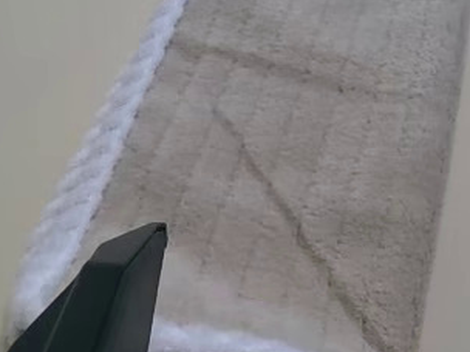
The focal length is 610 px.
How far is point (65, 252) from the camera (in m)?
0.168
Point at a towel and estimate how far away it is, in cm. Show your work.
Position in the image: (275, 121)
Endpoints: (95, 124), (444, 176)
Size in pixels = √((444 − 95)² + (176 − 124)²) = 353 px
Actual size ≈ 11.5 cm
Distance = focal length × actual size ÷ size in pixels = 610 × 11.5 ÷ 353 = 19.9 cm
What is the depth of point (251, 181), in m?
0.190
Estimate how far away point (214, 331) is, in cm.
16.3
